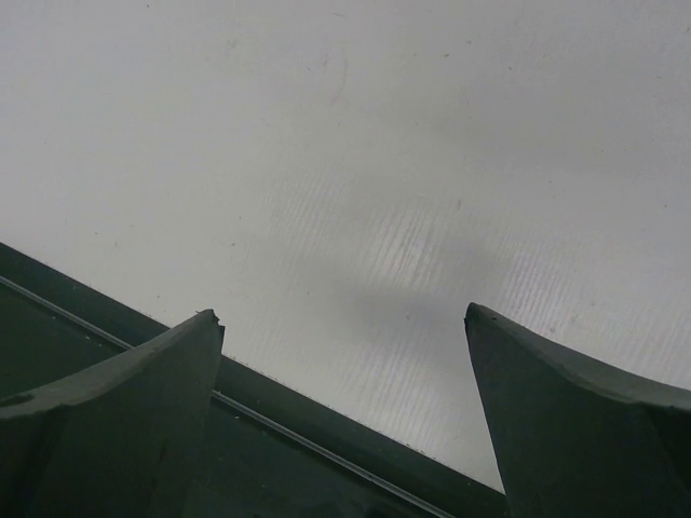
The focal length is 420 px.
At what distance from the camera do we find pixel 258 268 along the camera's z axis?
0.318 metres

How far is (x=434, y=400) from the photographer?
0.285 metres

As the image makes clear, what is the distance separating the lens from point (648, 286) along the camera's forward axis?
0.254 metres

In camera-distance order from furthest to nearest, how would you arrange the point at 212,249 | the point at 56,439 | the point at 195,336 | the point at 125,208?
1. the point at 125,208
2. the point at 212,249
3. the point at 195,336
4. the point at 56,439

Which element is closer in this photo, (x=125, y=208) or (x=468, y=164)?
(x=468, y=164)

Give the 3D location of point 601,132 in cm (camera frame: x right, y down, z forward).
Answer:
(16.0, -8.3, 26.1)

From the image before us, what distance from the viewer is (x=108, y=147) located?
35.4 cm

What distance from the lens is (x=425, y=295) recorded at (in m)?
0.287

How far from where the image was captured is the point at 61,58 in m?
0.367

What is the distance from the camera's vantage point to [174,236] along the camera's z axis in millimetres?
337

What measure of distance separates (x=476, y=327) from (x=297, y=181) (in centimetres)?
20.9

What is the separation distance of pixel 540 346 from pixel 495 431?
0.114 ft

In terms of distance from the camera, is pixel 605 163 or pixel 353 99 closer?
pixel 605 163

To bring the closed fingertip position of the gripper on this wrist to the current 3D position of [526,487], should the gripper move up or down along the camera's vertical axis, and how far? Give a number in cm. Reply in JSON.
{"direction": "down", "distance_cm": 3.6}

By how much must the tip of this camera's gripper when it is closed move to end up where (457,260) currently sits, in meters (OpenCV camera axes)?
(0.075, -0.020, 0.133)

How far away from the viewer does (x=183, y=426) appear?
0.371ft

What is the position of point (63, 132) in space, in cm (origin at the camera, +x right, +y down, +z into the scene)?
(-24.9, -11.7, 36.6)

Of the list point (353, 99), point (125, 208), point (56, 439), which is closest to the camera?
point (56, 439)

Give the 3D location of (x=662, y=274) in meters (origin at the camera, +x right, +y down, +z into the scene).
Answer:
(0.191, 0.006, 0.252)

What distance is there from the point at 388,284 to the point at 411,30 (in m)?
0.178

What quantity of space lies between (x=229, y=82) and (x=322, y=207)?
0.126 meters

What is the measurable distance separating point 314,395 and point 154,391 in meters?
0.221

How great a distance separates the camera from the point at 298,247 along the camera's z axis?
1.018ft

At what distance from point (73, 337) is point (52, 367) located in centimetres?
3.5

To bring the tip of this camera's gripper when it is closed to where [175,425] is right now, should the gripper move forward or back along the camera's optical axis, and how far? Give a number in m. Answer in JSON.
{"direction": "back", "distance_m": 0.042}

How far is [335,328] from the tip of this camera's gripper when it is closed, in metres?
0.156

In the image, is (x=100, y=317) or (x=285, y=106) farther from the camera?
(x=100, y=317)
